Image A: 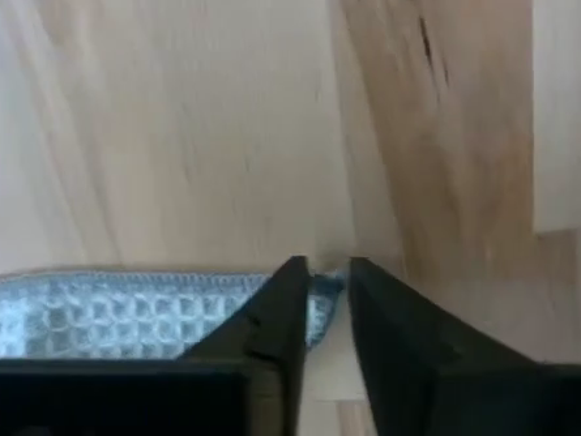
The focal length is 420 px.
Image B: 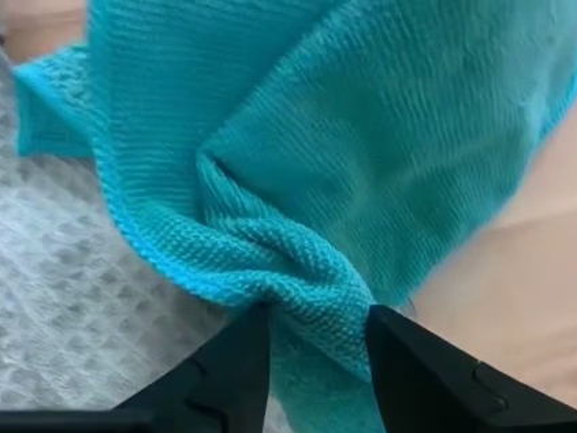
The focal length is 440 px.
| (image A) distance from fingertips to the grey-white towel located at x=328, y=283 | 0.006 meters. |
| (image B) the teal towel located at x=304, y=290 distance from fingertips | 0.011 meters. |
